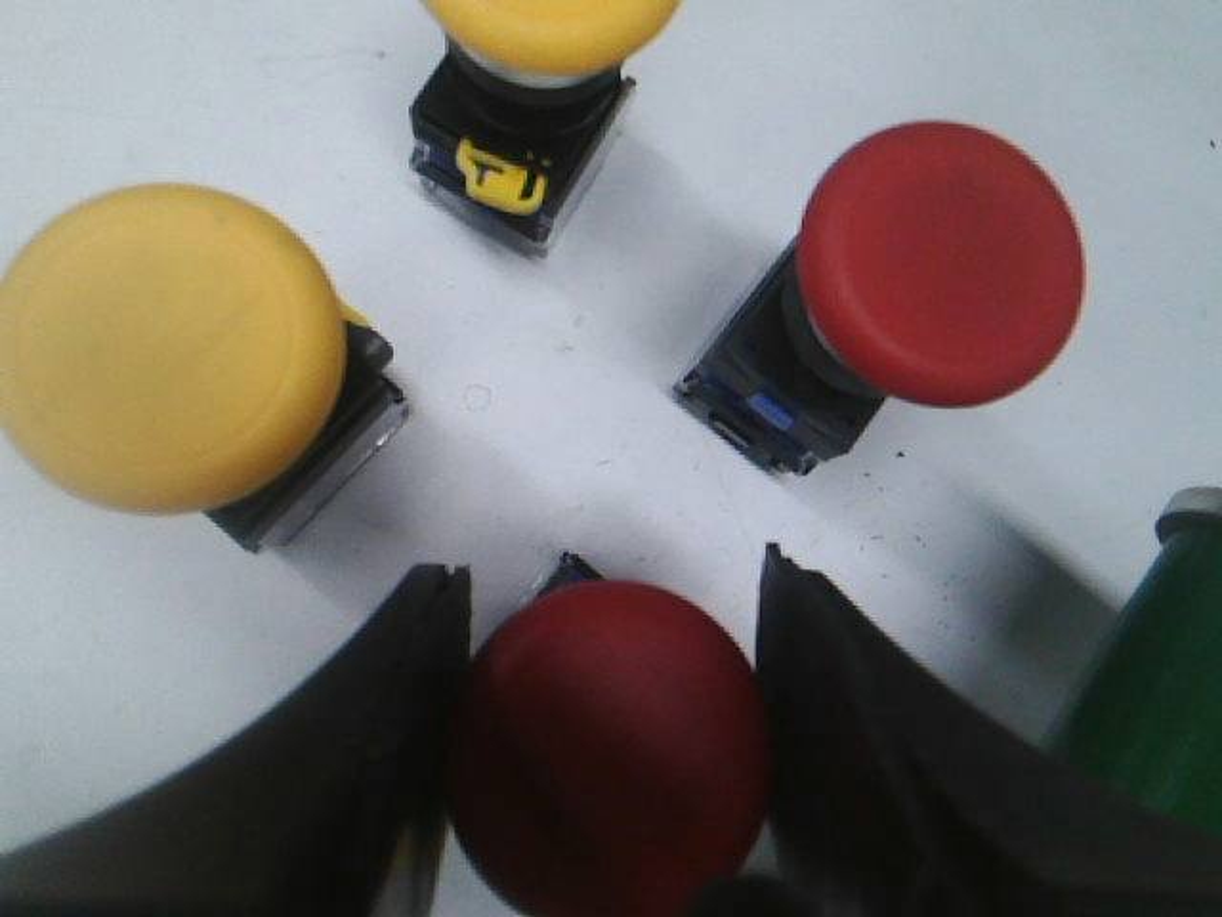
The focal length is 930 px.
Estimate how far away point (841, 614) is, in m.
0.105
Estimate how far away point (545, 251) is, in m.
0.184
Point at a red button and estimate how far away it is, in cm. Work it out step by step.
Position in the image: (940, 247)
Opposite edges: (839, 162), (1044, 367)
Apparent size = √((1044 - 839)² + (367 - 162)²) = 290 px
Real size ≈ 3.7 cm
Depth = focal length × real size / apparent size = 930 × 3.7 / 290 = 11.9 cm
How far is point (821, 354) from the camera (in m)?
0.135
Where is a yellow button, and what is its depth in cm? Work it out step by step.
Position in the image: (172, 323)
Opposite edges: (172, 186), (172, 511)
Apparent size = 511 - 186 = 325 px
Real size ≈ 3.7 cm
Depth = focal length × real size / apparent size = 930 × 3.7 / 325 = 10.6 cm
